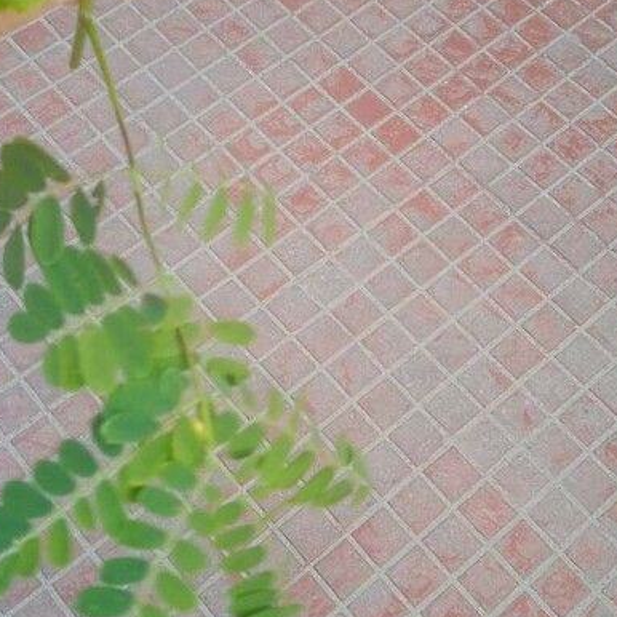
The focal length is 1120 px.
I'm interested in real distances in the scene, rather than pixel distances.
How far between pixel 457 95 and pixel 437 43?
3.0 inches

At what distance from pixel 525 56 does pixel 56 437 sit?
69 centimetres

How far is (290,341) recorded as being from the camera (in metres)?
1.11

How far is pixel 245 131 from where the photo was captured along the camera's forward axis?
1228mm

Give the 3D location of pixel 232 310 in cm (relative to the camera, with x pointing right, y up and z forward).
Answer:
(-8, 0, 113)

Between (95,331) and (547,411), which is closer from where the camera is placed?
(95,331)

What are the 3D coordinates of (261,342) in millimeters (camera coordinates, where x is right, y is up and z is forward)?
(-47, -34, 1113)

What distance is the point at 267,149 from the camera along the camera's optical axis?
1218 millimetres

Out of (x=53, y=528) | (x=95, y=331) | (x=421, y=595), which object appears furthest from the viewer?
(x=421, y=595)

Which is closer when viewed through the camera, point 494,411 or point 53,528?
point 53,528

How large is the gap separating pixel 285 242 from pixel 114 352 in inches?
29.2

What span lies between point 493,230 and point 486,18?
292 mm

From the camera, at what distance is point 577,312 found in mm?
1153

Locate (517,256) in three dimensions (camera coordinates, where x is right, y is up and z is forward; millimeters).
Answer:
(220, 55, 1179)

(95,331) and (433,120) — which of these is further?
(433,120)

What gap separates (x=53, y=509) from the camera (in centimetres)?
51

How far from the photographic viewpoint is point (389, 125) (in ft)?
4.08

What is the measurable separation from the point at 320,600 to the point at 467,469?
188mm

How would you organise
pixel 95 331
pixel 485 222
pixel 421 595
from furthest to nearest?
pixel 485 222 > pixel 421 595 > pixel 95 331

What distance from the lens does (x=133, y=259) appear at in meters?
1.13

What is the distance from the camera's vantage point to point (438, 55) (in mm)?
1294

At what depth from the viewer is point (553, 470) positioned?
1.07 metres

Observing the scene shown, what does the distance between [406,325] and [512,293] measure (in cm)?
12
